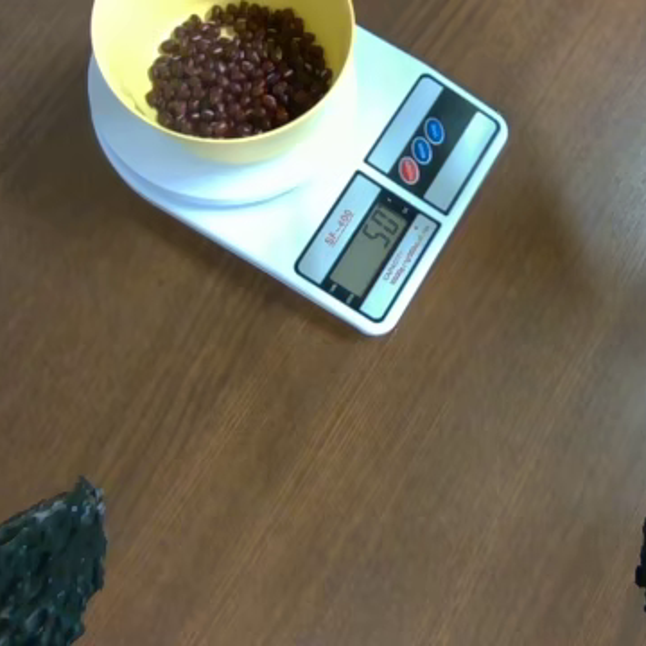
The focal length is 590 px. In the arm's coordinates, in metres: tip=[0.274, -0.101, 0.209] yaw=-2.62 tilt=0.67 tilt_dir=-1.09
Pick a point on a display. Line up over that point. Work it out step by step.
Display: pixel (384, 226)
Spot straight below the gripper: (365, 476)
Gap right in the image ≈ 0.008 m
Gap up in the image ≈ 0.134 m
Image right, in the arm's axes = (cos(yaw), sin(yaw)) = (cos(-2.62), sin(-2.62)) = (-0.867, -0.498)
Image up, in the arm's axes = (-sin(yaw), cos(yaw)) = (0.498, -0.867)
Move = gap right · image right + gap up · image up = 0.008 · (-0.867, -0.498) + 0.134 · (0.498, -0.867) = (0.060, -0.120) m
New position = tip + move = (0.274, -0.101) + (0.060, -0.120) = (0.334, -0.221) m
Distance to move = √(0.060² + (-0.120)²) = 0.134 m
Lined up to begin with (within 0.02 m)? 0.134 ≥ 0.02, so no
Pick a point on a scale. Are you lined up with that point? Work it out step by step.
Scale: pixel (336, 214)
Spot straight below the gripper: (365, 476)
Gap right in the image ≈ -0.019 m
Gap up in the image ≈ 0.139 m
Image right, in the arm's axes = (cos(yaw), sin(yaw)) = (cos(-2.62), sin(-2.62)) = (-0.867, -0.498)
Image up, in the arm's axes = (-sin(yaw), cos(yaw)) = (0.498, -0.867)
Move = gap right · image right + gap up · image up = -0.019 · (-0.867, -0.498) + 0.139 · (0.498, -0.867) = (0.086, -0.111) m
New position = tip + move = (0.274, -0.101) + (0.086, -0.111) = (0.360, -0.212) m
Distance to move = √(0.086² + (-0.111)²) = 0.140 m
Lined up (within 0.02 m)? 0.140 ≥ 0.02, so no
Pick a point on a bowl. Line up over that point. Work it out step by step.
Bowl: pixel (137, 36)
Spot straight below the gripper: (365, 476)
Gap right in the image ≈ -0.119 m
Gap up in the image ≈ 0.213 m
Image right, in the arm's axes = (cos(yaw), sin(yaw)) = (cos(-2.62), sin(-2.62)) = (-0.867, -0.498)
Image up, in the arm's axes = (-sin(yaw), cos(yaw)) = (0.498, -0.867)
Move = gap right · image right + gap up · image up = -0.119 · (-0.867, -0.498) + 0.213 · (0.498, -0.867) = (0.209, -0.125) m
New position = tip + move = (0.274, -0.101) + (0.209, -0.125) = (0.483, -0.226) m
Distance to move = √(0.209² + (-0.125)²) = 0.244 m
Lined up to begin with (within 0.02 m)? 0.244 ≥ 0.02, so no
